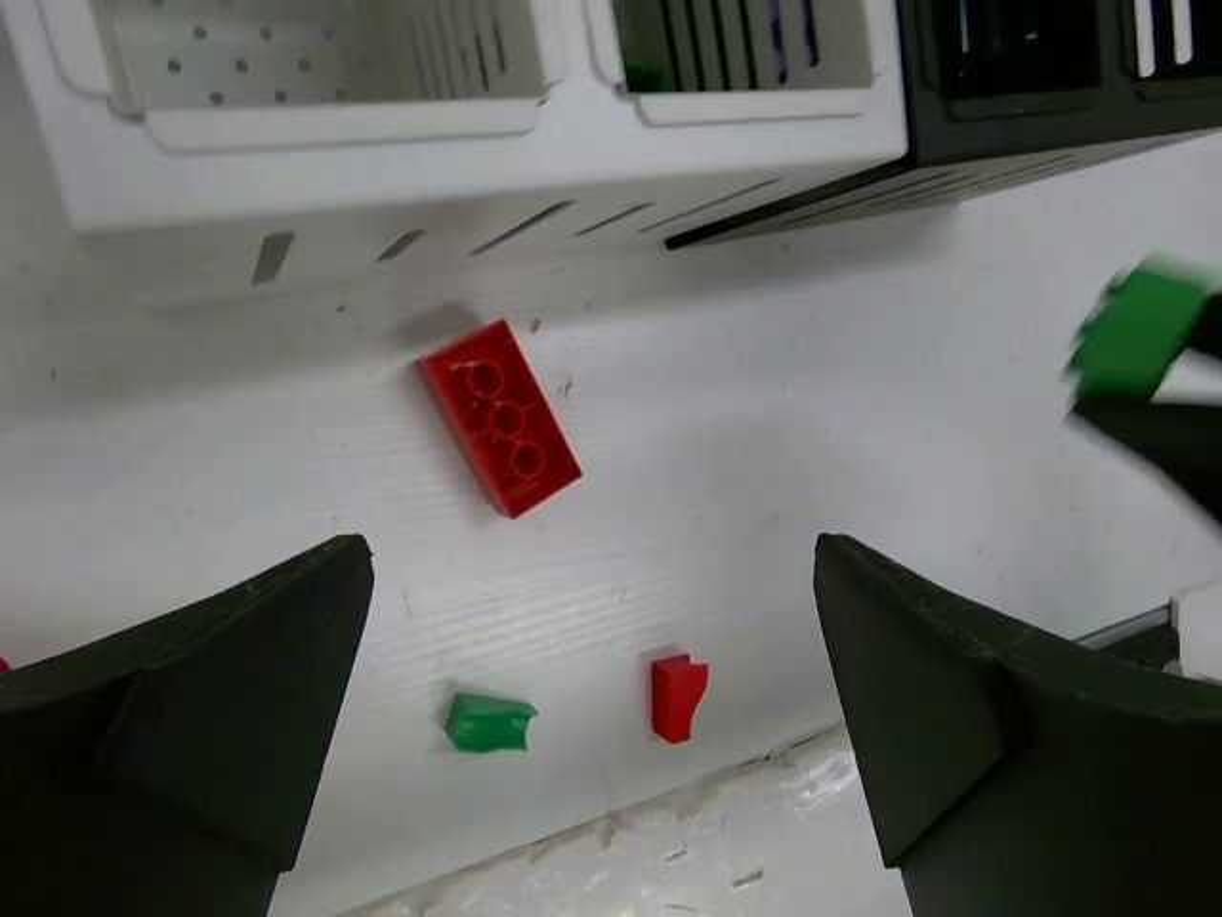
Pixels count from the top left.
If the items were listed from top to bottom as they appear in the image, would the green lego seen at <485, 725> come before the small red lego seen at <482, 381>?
no
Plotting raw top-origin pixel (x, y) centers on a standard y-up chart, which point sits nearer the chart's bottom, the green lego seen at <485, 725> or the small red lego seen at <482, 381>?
the small red lego
